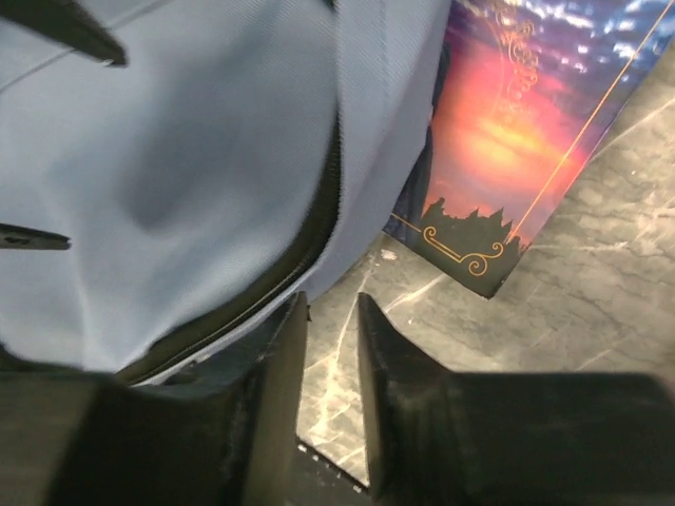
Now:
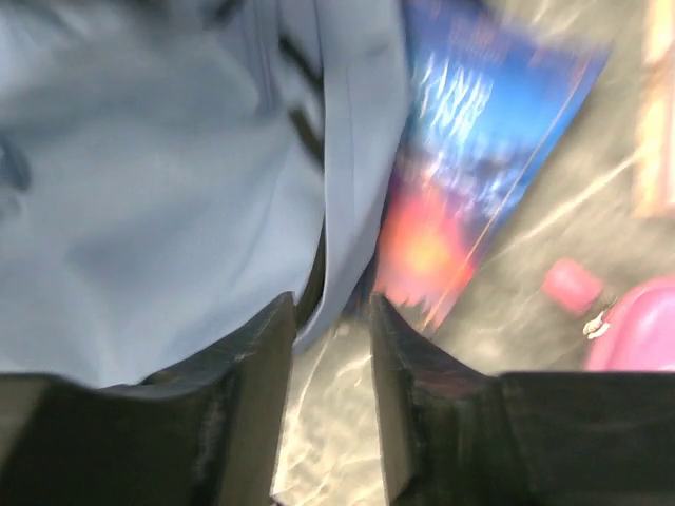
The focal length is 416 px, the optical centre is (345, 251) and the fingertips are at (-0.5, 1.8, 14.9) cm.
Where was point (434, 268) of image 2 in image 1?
[519, 163]
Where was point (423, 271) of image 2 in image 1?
[502, 170]
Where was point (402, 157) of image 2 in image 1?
out of view
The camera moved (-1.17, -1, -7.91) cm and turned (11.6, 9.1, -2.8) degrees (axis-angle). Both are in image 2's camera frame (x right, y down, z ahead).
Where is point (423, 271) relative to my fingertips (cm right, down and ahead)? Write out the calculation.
In image 1: (502, 170)
Lens distortion: too large to triangulate
Estimated depth: about 25.7 cm
Right of the camera = (x - centre x) * depth / focal length = (423 - 345) * 25.7 / 416 = 4.8 cm
Down from the camera = (y - centre y) * depth / focal length = (271 - 251) * 25.7 / 416 = 1.2 cm
From the fingertips = (right, down, depth) - fingertips = (4.8, 1.2, 25.7) - (-0.5, 1.8, 14.9) = (5.3, -0.6, 10.8) cm
Would closing now pinch that exact spot? no
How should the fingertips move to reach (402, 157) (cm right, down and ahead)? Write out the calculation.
In image 1: out of view, so can't triangulate
Estimated depth: about 26.7 cm
Right of the camera = (x - centre x) * depth / focal length = (402 - 345) * 26.7 / 416 = 3.7 cm
Down from the camera = (y - centre y) * depth / focal length = (157 - 251) * 26.7 / 416 = -6.0 cm
From the fingertips = (right, down, depth) - fingertips = (3.7, -6.0, 26.7) - (-0.5, 1.8, 14.9) = (4.2, -7.8, 11.8) cm
Would closing now pinch that exact spot? no
